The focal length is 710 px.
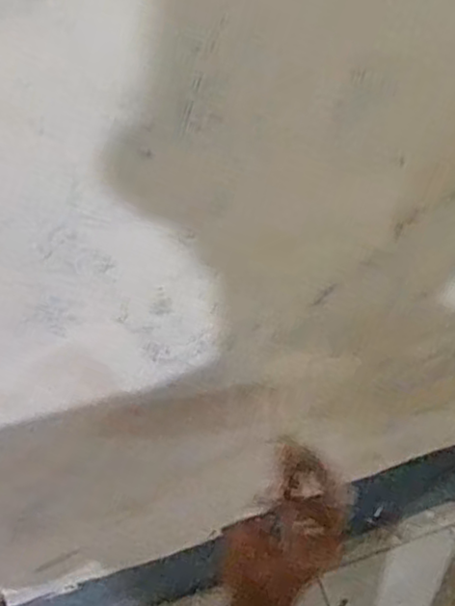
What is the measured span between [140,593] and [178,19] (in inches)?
53.16

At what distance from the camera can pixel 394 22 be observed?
0.321 meters

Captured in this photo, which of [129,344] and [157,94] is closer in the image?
[157,94]

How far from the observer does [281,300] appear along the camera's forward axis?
0.505 m

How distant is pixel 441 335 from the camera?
2.138 feet

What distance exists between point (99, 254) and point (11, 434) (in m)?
0.201

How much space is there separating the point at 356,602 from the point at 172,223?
1275 millimetres

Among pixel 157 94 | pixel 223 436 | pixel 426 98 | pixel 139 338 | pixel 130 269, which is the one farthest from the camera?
pixel 223 436

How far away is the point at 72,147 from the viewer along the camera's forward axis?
32.2 centimetres

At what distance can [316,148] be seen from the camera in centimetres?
37.5

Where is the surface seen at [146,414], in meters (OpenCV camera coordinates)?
(-0.066, 0.093, 0.582)

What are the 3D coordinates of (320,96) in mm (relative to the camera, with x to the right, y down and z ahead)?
(45, -98, 346)

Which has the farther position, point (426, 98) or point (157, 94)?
point (426, 98)

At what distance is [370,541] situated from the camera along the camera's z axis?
58.32 inches

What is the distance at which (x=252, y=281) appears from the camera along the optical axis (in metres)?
0.470

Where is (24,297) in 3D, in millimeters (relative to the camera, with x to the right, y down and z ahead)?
(-112, -2, 398)

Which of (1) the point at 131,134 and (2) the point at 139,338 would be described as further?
(2) the point at 139,338

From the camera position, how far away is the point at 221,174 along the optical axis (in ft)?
1.206

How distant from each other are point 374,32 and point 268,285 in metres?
0.196

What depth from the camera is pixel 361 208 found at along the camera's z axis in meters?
0.437

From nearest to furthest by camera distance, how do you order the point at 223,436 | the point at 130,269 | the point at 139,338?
the point at 130,269 < the point at 139,338 < the point at 223,436

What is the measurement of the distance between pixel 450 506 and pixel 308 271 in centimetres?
120.5

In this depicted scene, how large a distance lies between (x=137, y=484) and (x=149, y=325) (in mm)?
335
